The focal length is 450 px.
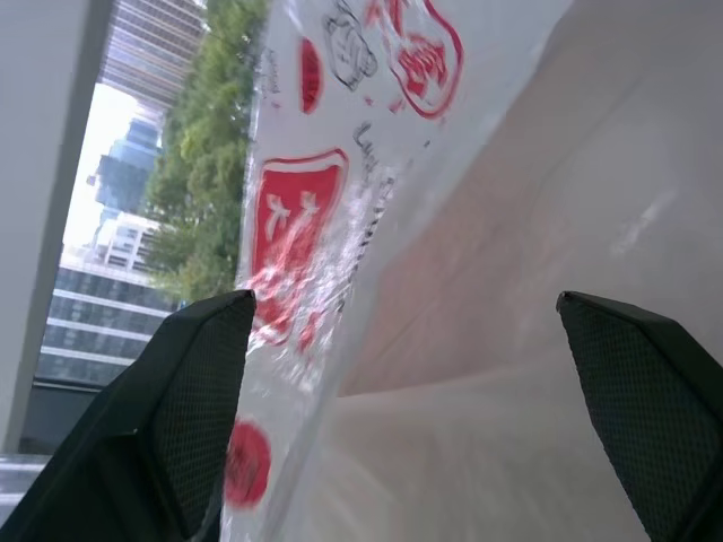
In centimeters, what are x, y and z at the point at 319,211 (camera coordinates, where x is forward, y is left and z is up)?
(19.0, 1.8, 2.6)

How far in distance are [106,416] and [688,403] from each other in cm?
8.5

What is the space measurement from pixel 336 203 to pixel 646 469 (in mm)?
139

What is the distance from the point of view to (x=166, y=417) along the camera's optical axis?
0.063 m

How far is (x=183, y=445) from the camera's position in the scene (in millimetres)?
67

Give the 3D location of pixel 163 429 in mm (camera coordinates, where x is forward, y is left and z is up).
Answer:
(62, 28, -22)

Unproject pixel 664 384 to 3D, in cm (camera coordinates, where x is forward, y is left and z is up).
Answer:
(7.1, -4.9, -1.8)

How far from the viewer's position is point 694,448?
6.6cm

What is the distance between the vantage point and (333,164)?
0.612 feet

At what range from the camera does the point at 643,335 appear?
75 millimetres

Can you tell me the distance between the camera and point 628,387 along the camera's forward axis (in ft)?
0.264

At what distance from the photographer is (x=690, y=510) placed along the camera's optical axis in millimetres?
65

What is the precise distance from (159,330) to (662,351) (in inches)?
3.32

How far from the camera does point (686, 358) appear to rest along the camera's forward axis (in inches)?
2.81

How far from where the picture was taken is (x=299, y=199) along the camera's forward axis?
19.8 cm
